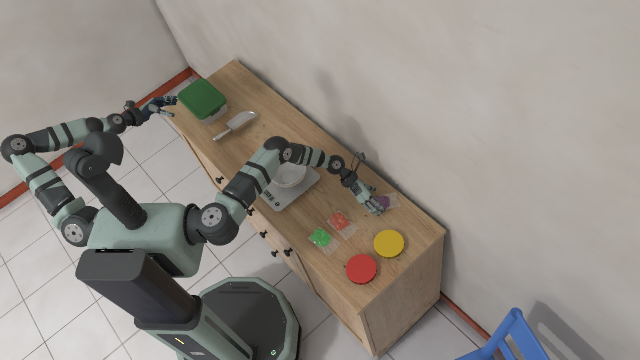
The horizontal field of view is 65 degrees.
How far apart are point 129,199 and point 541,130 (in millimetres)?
1010

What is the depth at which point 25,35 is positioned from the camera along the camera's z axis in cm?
258.7

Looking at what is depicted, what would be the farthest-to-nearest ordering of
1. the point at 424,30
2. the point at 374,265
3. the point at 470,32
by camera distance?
the point at 374,265, the point at 424,30, the point at 470,32

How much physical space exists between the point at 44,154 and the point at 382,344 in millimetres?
2293

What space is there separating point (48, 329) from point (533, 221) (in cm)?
239.7

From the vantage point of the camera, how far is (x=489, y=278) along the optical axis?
175.0 centimetres

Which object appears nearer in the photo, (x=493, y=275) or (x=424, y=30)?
(x=424, y=30)

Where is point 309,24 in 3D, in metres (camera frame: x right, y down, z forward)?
(-0.032, -0.480, 1.566)

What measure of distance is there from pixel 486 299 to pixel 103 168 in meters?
1.415

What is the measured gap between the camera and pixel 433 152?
147.3 centimetres

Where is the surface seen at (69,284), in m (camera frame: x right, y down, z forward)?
(-1.330, 0.555, 2.693)

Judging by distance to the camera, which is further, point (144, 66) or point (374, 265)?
point (144, 66)

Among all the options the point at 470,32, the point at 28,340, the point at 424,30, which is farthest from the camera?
the point at 28,340

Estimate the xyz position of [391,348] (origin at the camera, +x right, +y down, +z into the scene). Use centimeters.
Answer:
(31.5, 74.2, 223.4)

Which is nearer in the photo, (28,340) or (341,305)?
(341,305)

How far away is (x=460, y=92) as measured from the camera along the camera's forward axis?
1178mm

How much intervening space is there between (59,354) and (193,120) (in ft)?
4.451

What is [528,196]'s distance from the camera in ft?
4.058

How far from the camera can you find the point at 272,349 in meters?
2.072

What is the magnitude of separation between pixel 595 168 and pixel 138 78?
9.236ft

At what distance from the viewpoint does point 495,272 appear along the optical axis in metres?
1.678

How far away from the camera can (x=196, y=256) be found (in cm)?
148.5

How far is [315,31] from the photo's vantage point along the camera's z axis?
1.565 metres
